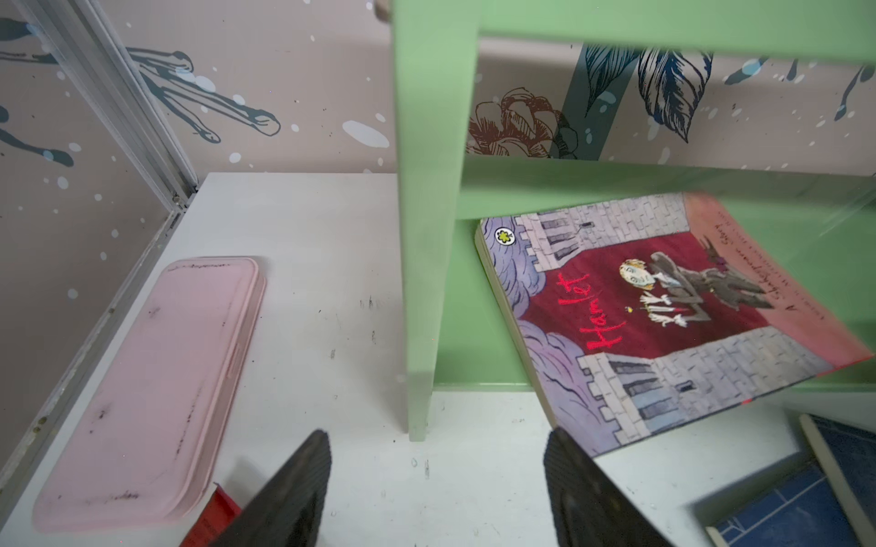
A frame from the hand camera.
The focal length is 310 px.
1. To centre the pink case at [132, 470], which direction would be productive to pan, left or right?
Left.
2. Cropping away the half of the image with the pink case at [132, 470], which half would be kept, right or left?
Right.
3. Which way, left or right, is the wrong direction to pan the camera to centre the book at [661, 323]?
Left.
